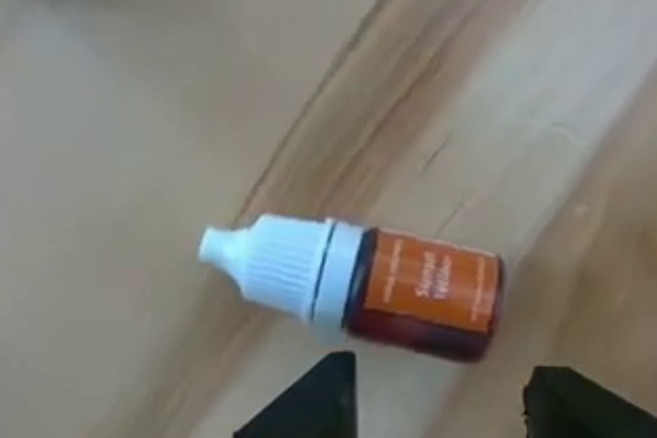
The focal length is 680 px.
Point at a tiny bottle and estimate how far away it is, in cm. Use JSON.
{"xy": [388, 285], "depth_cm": 10.4}
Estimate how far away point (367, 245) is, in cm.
10.6
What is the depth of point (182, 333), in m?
0.123
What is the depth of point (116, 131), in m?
0.115
